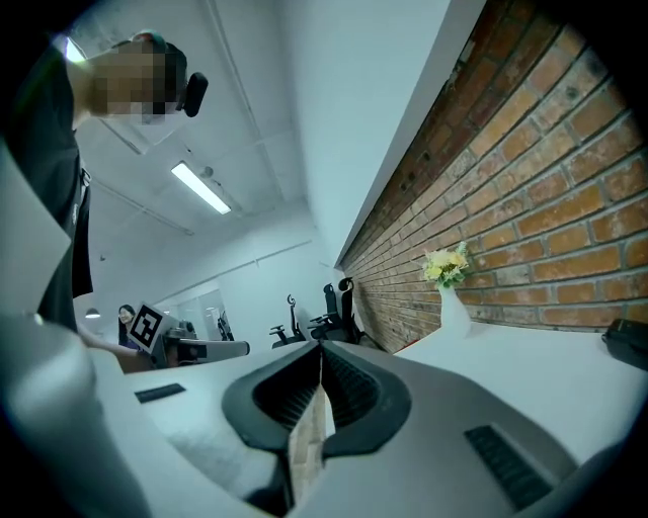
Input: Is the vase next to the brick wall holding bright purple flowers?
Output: No, the flowers in the vase are pale yellow and white.
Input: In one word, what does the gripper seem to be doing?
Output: Grasping
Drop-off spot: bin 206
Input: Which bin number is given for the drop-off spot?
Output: Bin 206
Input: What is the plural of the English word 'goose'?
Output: Geese
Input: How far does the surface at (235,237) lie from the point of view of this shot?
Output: 3.02 metres
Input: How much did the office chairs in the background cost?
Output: Can't tell from the photo.
